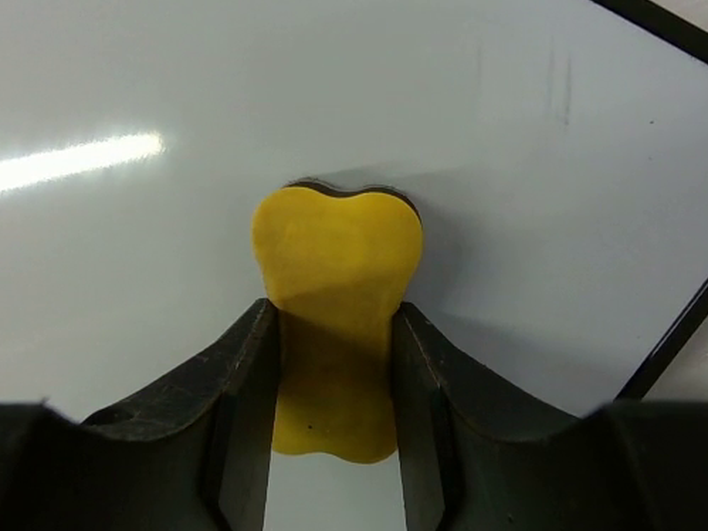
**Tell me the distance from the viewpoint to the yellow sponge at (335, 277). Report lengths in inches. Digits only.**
5.1

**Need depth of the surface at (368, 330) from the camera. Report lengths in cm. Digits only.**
13.3

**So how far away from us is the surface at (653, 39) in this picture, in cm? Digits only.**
12.3

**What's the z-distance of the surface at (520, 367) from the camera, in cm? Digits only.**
15.0

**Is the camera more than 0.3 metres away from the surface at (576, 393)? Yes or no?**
No.

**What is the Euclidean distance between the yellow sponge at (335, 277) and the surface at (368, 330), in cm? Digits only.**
1.5

